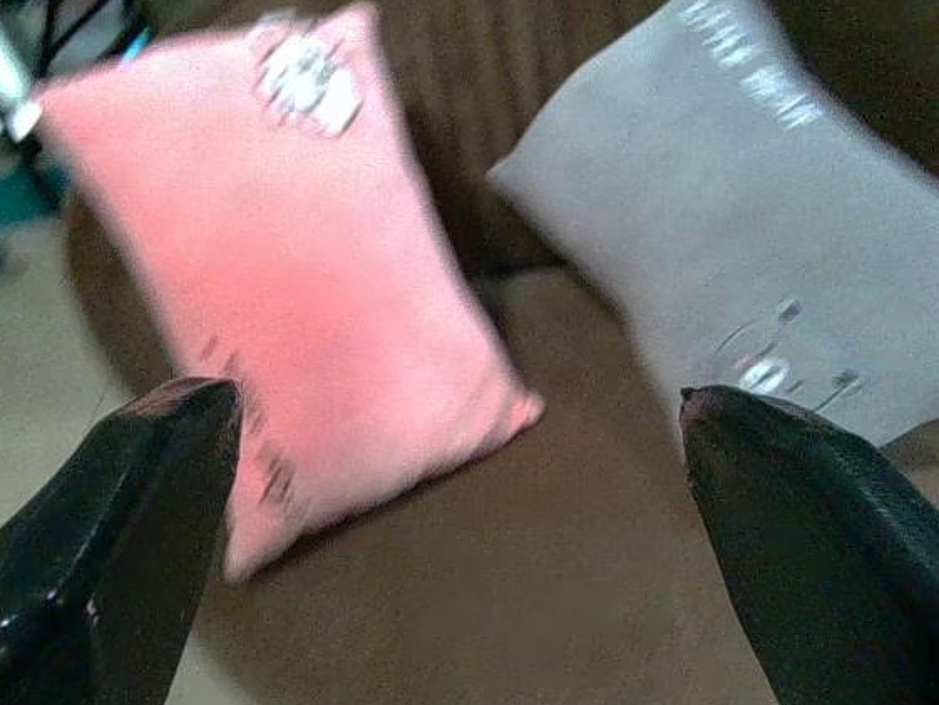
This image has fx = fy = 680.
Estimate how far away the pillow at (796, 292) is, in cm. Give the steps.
Physical size ≈ 37.9 cm
Edges: (609, 48), (903, 431)
Size in the image = √((903 − 609)² + (431 − 48)²) = 483 px
Distance from the camera = focal length × physical size ÷ size in the image = 680 × 37.9 ÷ 483 = 53.4 cm
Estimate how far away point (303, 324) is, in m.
0.48
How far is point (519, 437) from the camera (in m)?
0.55
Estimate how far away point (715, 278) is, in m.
0.50
